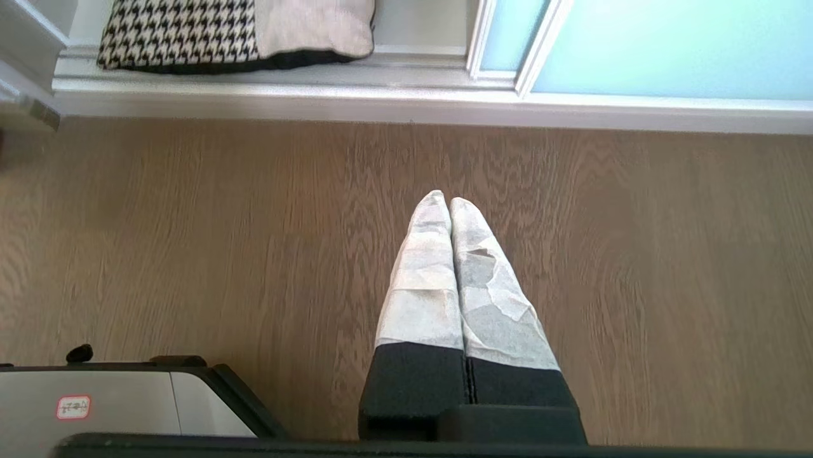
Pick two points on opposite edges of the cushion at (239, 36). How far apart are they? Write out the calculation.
Actual size ≈ 40.5 cm
Endpoints: (101, 36), (373, 36)
Apparent size = 373 - 101 = 272 px
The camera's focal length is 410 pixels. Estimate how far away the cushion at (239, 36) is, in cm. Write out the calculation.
Depth = focal length × actual size / apparent size = 410 × 40.5 / 272 = 61.0 cm
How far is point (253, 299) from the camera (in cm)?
68.4
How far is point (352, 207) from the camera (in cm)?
72.7
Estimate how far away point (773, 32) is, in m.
0.54
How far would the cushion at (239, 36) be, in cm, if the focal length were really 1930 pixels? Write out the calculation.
Depth = focal length × actual size / apparent size = 1930 × 40.5 / 272 = 287.4 cm
